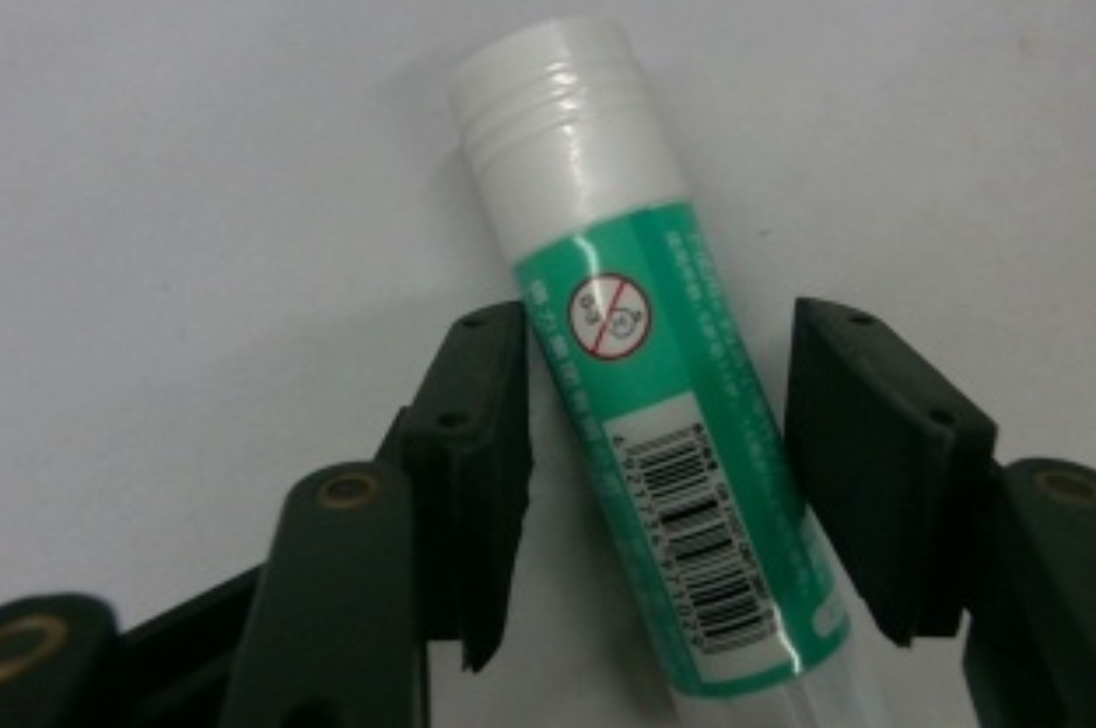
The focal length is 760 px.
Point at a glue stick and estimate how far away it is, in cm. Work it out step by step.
Pixel: (579, 180)
Endpoints: (570, 419), (744, 352)
Size in the image = sqrt((744 - 570)^2 + (419 - 352)^2) = 186 px
True size: about 2.2 cm
Depth = focal length * true size / size in the image = 760 * 2.2 / 186 = 9.0 cm
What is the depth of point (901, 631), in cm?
7.0
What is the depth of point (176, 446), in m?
0.10
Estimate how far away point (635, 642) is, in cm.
10.8
